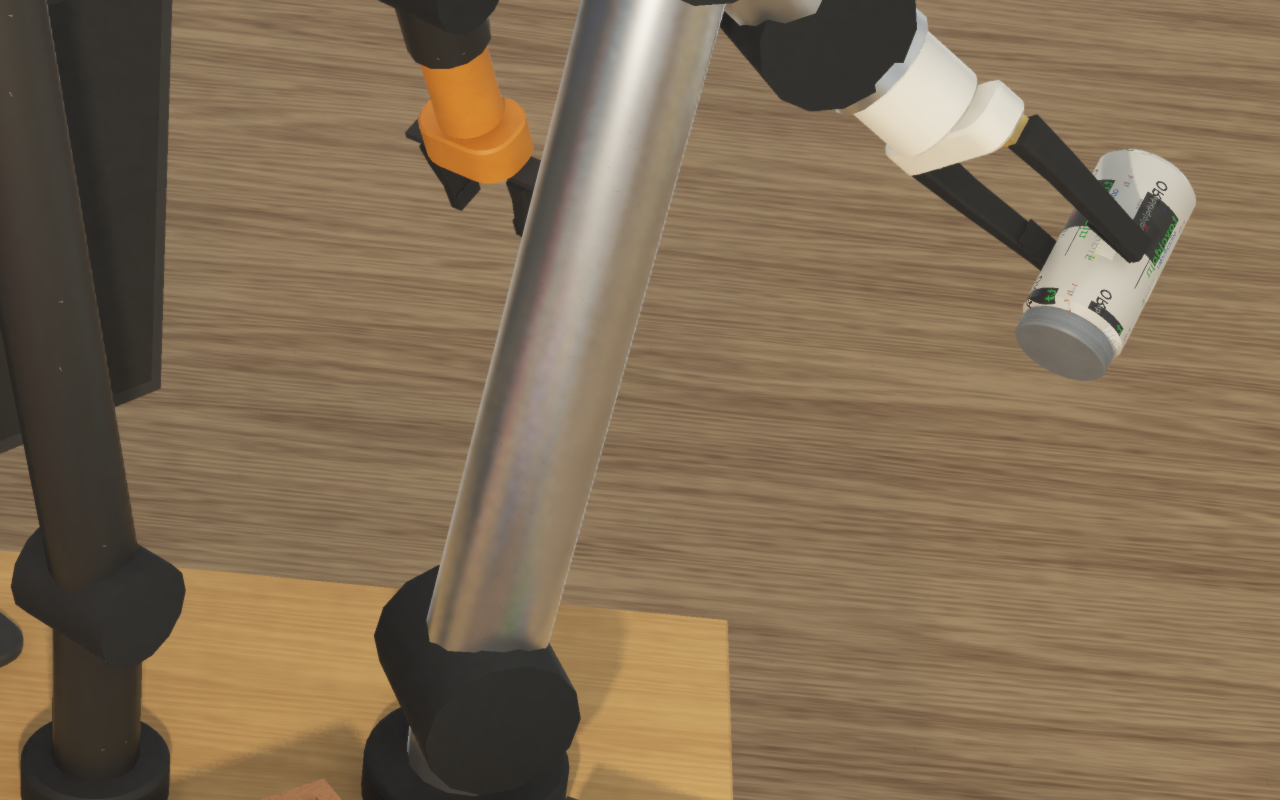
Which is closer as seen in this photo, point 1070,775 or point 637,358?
point 1070,775

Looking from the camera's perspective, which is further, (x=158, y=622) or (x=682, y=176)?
(x=682, y=176)

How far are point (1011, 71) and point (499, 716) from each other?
2983mm

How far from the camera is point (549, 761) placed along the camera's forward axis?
186.6 centimetres

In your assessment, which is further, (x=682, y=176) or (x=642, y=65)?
(x=682, y=176)

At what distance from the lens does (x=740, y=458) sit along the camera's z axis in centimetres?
363.1

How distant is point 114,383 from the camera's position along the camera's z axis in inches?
81.05

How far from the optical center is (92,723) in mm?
1825

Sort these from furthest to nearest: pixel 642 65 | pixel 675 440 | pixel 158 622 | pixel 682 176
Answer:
pixel 682 176 > pixel 675 440 > pixel 158 622 > pixel 642 65

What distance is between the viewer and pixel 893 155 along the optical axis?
184.7cm

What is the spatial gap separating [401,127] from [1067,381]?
1.06 m

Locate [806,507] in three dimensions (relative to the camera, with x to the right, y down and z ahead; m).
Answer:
(0.204, 0.131, 3.558)

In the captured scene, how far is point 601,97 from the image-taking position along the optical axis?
163.4cm

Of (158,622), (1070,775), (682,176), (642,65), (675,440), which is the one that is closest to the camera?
(642,65)

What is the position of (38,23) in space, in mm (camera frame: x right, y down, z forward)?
(-311, -195, 1505)

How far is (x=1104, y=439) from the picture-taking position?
3765mm

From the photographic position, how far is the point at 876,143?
4381mm

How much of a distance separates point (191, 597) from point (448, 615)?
32.4 cm

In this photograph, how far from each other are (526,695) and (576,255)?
1.010 feet

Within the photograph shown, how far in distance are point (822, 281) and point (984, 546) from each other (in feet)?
2.02

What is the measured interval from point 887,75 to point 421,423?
1.91 meters

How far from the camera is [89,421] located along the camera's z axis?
1679 mm

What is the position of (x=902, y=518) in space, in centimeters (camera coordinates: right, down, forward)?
(32.1, 14.5, 356.2)
